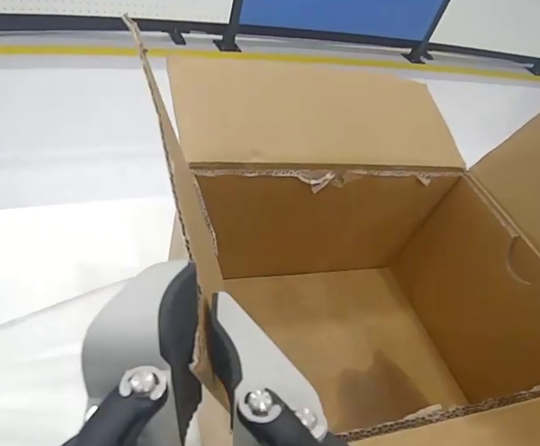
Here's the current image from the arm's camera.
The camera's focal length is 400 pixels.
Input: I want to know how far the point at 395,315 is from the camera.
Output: Roughly 44.9 cm
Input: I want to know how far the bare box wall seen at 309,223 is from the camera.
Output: Roughly 37.9 cm
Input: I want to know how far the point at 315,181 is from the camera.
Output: Roughly 33.9 cm
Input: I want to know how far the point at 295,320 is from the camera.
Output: Roughly 39.8 cm
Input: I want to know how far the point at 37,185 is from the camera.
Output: Roughly 138.9 cm
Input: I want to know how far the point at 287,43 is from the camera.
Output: Roughly 272.8 cm
